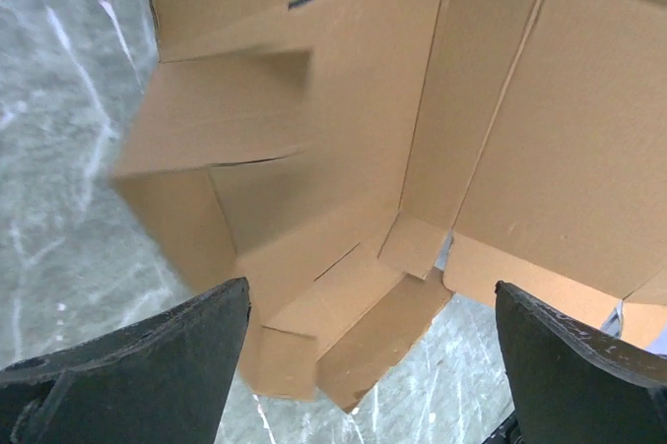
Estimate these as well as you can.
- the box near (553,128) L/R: Right
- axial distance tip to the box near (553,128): 0.173 metres
